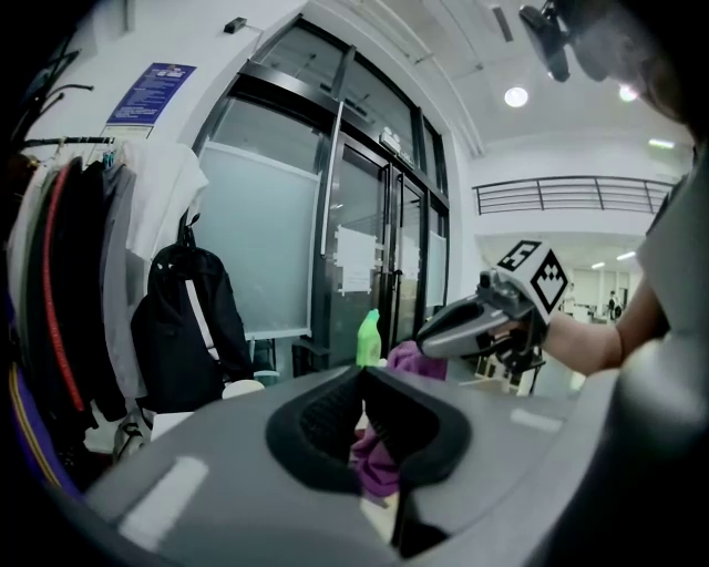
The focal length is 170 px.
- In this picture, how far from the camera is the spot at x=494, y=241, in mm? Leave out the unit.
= 3701
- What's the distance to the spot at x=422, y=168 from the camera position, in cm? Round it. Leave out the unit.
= 236
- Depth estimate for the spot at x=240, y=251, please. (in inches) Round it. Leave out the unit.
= 36
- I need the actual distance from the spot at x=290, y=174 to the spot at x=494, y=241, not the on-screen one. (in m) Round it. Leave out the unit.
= 4.89
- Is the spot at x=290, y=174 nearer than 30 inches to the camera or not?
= No
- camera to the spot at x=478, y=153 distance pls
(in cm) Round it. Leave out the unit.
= 341
